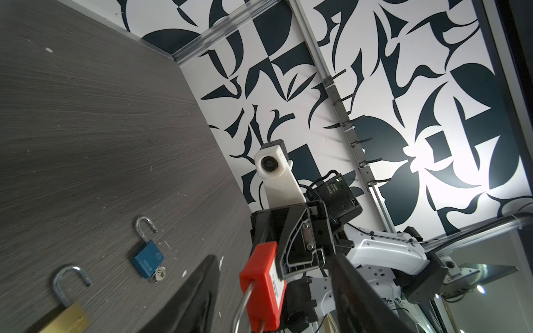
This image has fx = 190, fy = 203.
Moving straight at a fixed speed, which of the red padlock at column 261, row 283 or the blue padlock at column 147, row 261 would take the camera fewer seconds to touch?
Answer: the red padlock
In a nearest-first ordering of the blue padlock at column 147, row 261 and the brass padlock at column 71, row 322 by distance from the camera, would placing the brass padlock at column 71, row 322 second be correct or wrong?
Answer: wrong
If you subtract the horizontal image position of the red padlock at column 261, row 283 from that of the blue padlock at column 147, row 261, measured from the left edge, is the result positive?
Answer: no
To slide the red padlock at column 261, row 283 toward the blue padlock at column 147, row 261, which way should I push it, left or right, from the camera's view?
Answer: left
